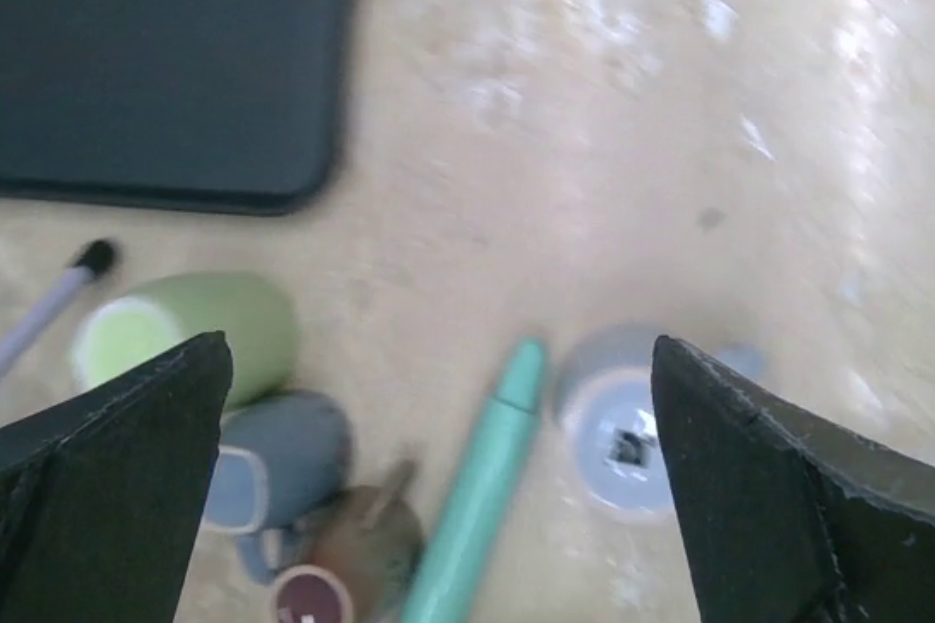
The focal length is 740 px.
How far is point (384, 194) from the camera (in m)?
0.431
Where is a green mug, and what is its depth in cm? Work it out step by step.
Position in the image: (189, 305)
Edges: (76, 340), (297, 340)
Size in pixels = 297 - 76 = 221 px
True size: about 11.5 cm
Depth = focal length * true size / size in pixels = 740 * 11.5 / 221 = 38.5 cm
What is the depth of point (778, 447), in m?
0.090
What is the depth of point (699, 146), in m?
0.401
